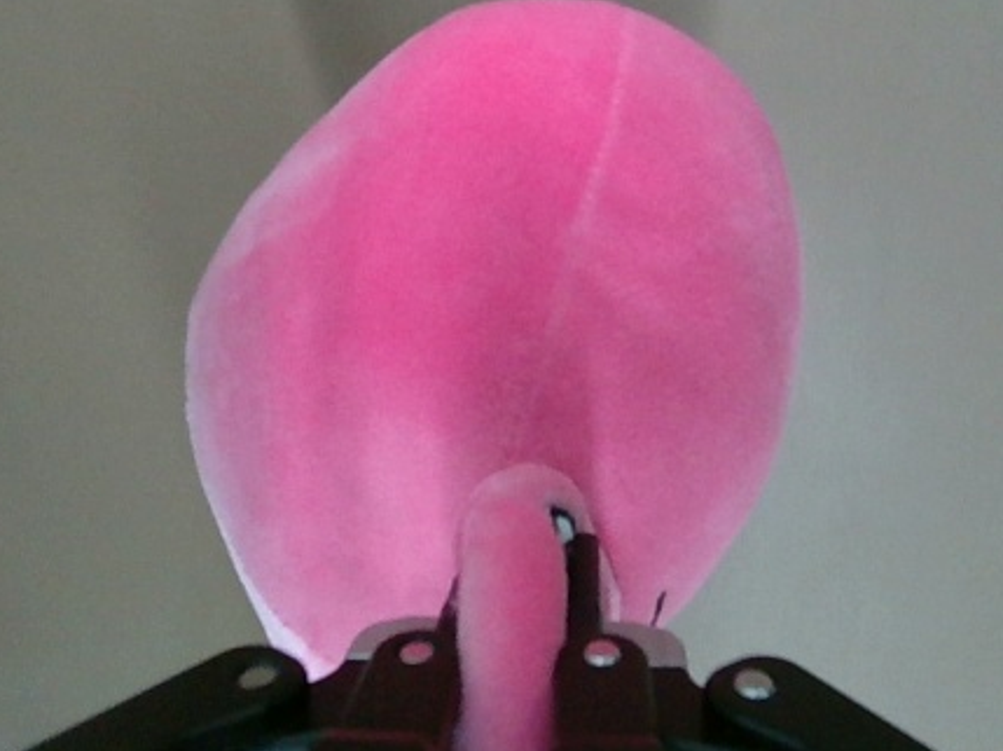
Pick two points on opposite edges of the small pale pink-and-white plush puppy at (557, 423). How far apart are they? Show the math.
Actual span ≈ 11.2 cm
Opposite edges: (239, 214), (730, 536)
Span in the image = √((730 - 239)² + (536 - 214)²) = 587 px
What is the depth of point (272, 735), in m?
0.107
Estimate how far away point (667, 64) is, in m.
0.177
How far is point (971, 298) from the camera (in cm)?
37.9
